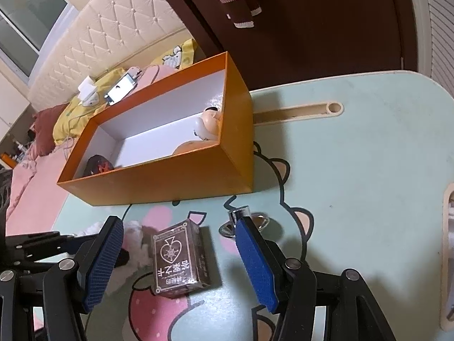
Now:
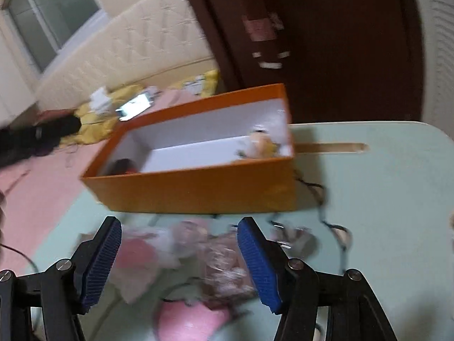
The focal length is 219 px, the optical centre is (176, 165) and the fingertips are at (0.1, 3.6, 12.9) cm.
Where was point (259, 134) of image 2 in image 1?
[209, 111]
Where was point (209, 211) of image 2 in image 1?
[171, 198]
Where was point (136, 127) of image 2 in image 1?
[104, 120]
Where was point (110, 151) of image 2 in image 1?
[83, 150]
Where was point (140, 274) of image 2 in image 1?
[120, 269]
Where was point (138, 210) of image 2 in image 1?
[113, 205]
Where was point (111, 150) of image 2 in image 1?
[84, 149]
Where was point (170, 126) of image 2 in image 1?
[132, 115]
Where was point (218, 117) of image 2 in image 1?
[177, 96]
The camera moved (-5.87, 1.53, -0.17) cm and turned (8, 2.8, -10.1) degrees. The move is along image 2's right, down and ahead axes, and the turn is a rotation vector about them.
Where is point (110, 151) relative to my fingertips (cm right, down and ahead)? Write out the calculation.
Match in image 1: (83, 150)
Lens distortion: too large to triangulate
Depth by eye ~ 30.1 cm
Right of the camera ~ -9.4 cm
Down from the camera ~ -2.1 cm
Offset = (right, down, depth) - fingertips = (-9.4, -2.1, 30.1) - (0.1, 3.6, 12.9) = (-9.5, -5.7, 17.2) cm
Between the fingers? no
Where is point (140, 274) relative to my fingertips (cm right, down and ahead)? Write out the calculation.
Match in image 1: (120, 269)
Lens distortion: too large to triangulate
Depth by eye ~ 18.4 cm
Right of the camera ~ -3.4 cm
Down from the camera ~ 10.2 cm
Offset = (right, down, depth) - fingertips = (-3.4, 10.2, 18.4) - (0.1, 3.6, 12.9) = (-3.5, 6.6, 5.5) cm
Between the fingers? no
